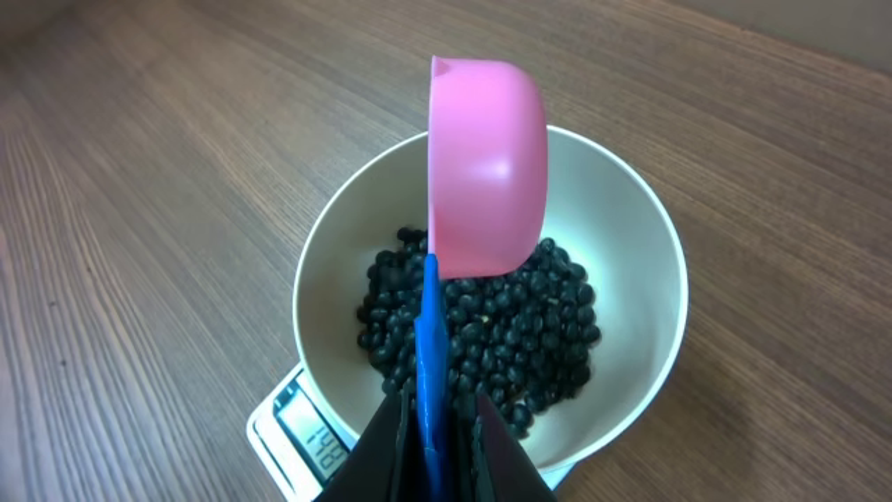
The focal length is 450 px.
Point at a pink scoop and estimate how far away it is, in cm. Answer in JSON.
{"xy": [488, 140], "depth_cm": 13.0}
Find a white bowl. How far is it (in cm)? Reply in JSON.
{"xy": [608, 223], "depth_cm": 22.4}
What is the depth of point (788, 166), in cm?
29.6
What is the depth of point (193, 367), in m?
0.316
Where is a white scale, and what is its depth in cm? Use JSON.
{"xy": [301, 444], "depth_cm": 25.9}
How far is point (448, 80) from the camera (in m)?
0.140
